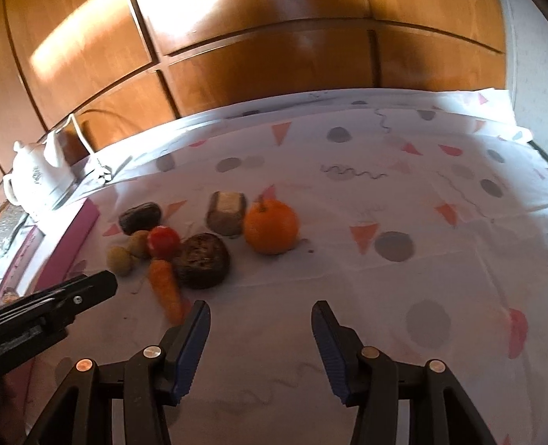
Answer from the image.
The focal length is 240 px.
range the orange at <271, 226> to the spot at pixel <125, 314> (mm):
130
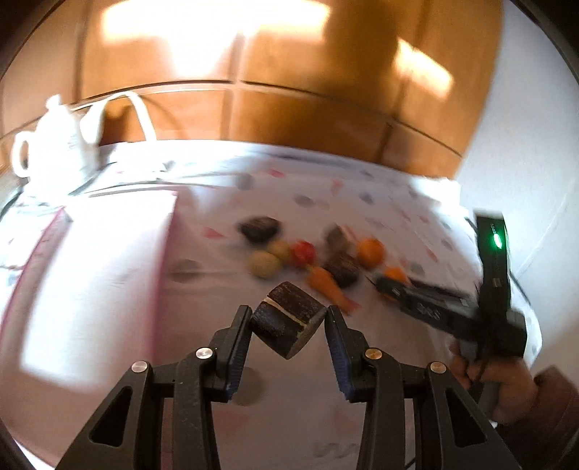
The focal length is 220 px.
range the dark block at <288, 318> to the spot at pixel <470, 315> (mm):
131
